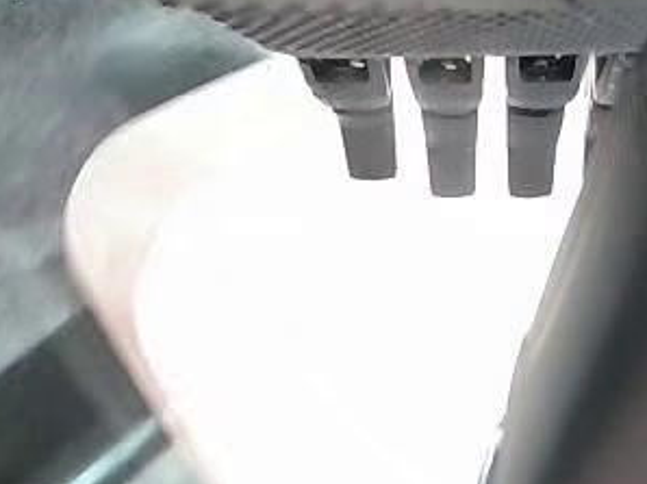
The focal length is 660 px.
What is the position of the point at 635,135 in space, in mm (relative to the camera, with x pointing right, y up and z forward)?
(33, 11, 64)

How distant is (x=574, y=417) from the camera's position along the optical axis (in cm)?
7.6

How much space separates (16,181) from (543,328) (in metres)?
0.223

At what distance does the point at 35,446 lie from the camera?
1.024 ft

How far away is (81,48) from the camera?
254 millimetres

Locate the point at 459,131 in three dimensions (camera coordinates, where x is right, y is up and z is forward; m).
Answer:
(0.034, 0.028, 0.162)

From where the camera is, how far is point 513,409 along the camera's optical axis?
9.1 cm

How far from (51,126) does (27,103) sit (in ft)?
0.038

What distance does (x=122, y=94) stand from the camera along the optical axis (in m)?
0.270

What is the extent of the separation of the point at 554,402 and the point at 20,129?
223mm

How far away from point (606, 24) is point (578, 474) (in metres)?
0.055

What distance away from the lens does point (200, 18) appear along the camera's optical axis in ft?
0.925

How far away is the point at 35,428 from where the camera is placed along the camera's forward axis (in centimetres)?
31.0

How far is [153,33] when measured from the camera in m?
0.269

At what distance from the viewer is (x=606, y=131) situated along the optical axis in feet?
0.235

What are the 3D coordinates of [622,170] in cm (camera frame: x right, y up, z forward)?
(3.2, 0.8, 6.6)
